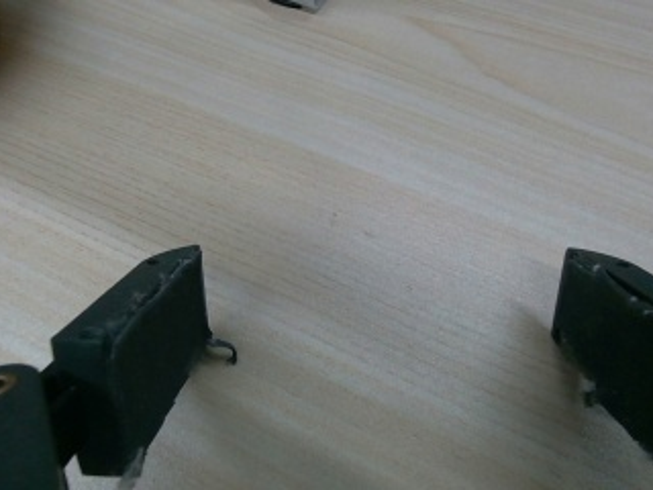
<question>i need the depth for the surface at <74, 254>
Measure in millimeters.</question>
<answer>about 115 mm</answer>
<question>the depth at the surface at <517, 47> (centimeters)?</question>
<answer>about 14.7 cm</answer>
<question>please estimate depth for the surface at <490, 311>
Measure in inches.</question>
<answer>about 4.1 in</answer>
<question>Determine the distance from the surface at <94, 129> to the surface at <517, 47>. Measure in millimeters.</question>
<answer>about 139 mm</answer>
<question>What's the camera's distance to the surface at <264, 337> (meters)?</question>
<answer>about 0.103 m</answer>
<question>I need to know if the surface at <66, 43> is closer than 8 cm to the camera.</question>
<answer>no</answer>
